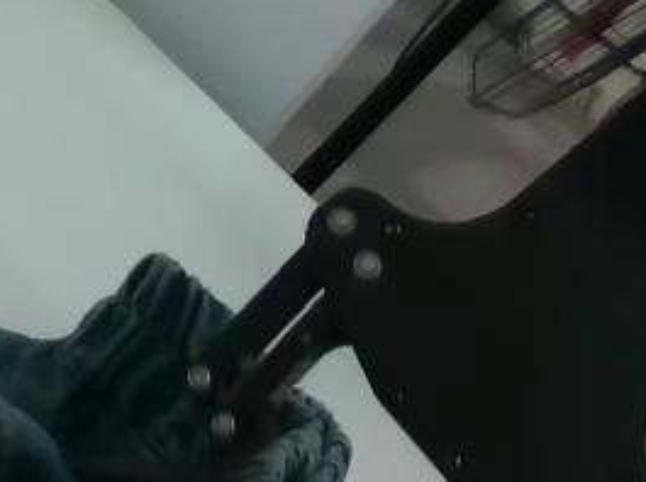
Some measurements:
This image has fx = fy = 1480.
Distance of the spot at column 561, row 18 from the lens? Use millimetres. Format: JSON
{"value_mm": 1836}
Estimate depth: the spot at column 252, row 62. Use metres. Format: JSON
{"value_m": 0.931}
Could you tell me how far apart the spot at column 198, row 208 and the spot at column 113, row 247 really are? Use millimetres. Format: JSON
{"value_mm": 114}
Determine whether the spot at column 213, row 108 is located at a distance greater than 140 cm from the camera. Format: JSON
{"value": false}
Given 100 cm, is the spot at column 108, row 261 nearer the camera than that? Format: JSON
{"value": true}
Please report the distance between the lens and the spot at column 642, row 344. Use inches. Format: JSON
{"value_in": 11.2}
